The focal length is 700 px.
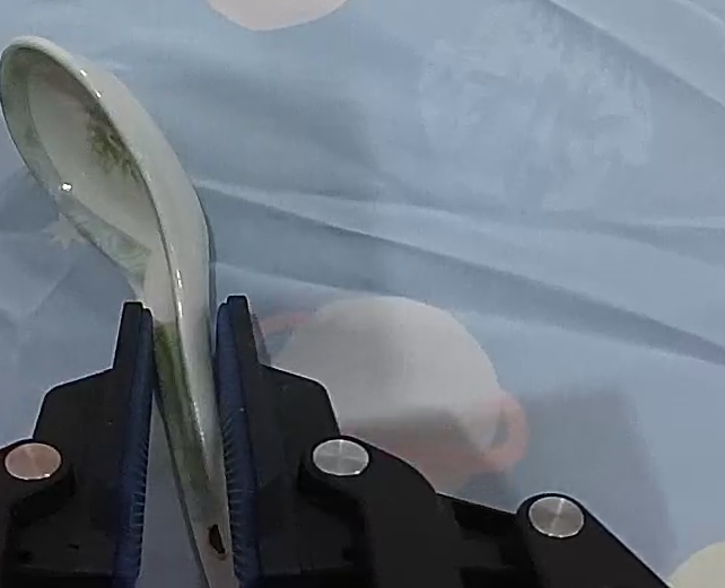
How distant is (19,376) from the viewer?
12.7 centimetres

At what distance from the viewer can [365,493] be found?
0.250 feet

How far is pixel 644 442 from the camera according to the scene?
0.118m

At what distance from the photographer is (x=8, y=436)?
12.3 cm

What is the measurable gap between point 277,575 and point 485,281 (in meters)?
0.075

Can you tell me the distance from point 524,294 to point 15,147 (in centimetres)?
11.7

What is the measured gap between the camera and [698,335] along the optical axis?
0.124m

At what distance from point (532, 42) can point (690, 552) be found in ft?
0.359

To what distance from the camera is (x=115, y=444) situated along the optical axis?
82 mm

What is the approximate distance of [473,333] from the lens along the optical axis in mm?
127

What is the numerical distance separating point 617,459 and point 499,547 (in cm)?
5.2

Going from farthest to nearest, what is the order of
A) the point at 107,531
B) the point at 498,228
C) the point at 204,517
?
the point at 498,228 > the point at 204,517 > the point at 107,531

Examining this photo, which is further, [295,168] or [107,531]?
[295,168]

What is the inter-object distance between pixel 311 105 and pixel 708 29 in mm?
98

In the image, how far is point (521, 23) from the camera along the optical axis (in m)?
0.148

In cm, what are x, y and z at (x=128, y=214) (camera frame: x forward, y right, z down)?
(13.1, -4.6, -1.5)

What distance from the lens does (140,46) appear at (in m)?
0.152

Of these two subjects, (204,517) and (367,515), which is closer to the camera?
(367,515)

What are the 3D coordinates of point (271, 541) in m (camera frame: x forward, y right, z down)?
(0.072, -0.008, 0.027)

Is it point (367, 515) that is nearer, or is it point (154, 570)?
point (367, 515)

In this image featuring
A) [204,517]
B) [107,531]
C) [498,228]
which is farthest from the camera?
[498,228]

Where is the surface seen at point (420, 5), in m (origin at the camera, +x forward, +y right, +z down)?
(0.151, 0.015, -0.065)

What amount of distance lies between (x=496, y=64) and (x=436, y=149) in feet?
0.083
